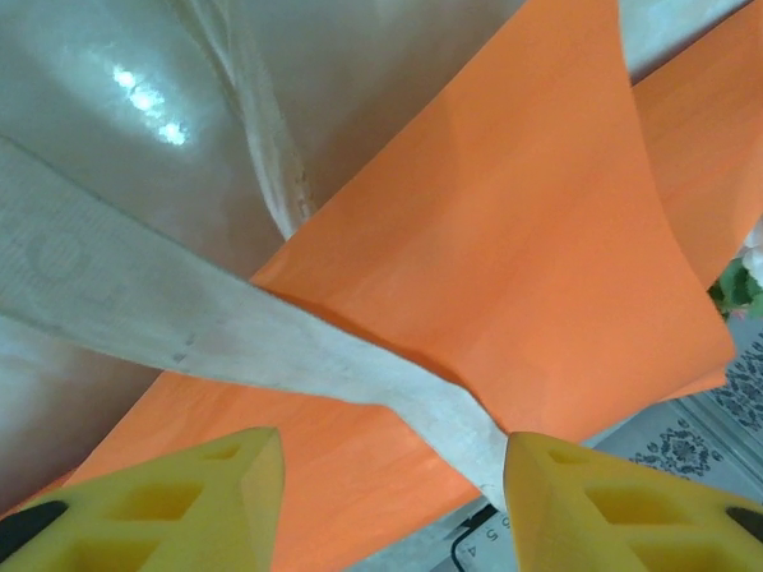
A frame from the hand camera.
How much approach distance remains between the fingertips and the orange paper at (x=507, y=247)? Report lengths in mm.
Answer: 67 mm
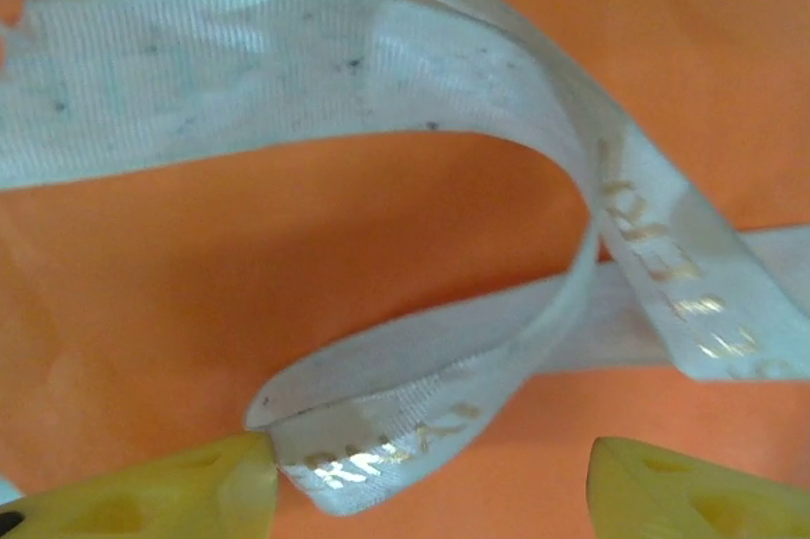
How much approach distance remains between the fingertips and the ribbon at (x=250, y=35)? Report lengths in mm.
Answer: 16 mm
